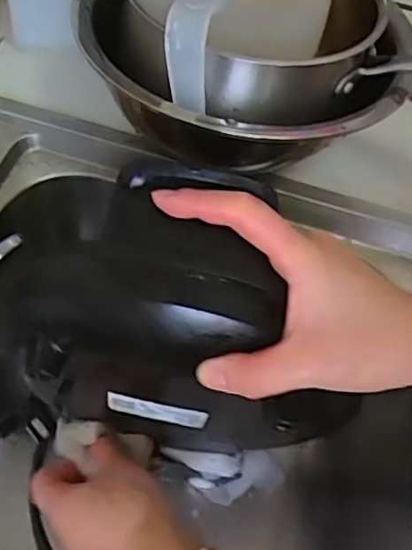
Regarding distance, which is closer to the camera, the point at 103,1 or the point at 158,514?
the point at 158,514

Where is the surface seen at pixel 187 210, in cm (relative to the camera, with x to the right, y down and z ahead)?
(-1.0, -3.4, 31.3)

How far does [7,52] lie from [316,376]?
388 mm

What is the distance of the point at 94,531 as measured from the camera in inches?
15.34

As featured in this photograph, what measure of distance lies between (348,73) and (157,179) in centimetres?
16.8

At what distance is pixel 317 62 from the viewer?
372mm

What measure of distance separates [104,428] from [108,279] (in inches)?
7.29

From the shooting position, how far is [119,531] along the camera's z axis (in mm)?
378

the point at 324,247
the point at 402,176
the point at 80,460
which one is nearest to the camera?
the point at 324,247

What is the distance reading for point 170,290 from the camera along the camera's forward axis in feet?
1.014

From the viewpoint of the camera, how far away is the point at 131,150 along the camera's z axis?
1.512 ft

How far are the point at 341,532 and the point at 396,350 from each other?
294mm

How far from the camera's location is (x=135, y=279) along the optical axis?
1.024 ft

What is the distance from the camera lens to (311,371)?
31.1 centimetres

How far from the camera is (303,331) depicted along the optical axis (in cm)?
30.9

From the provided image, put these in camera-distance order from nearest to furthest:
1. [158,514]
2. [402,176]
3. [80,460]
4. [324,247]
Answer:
1. [324,247]
2. [158,514]
3. [80,460]
4. [402,176]

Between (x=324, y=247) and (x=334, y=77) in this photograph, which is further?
(x=334, y=77)

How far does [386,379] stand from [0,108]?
1.146 feet

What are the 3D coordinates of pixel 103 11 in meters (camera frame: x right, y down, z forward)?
(-0.089, -0.229, 0.493)

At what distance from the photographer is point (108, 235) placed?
0.321 metres

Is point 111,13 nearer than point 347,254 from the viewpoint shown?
No

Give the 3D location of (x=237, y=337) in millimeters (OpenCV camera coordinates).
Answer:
(15, 30, 315)

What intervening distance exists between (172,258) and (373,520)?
34.6 centimetres
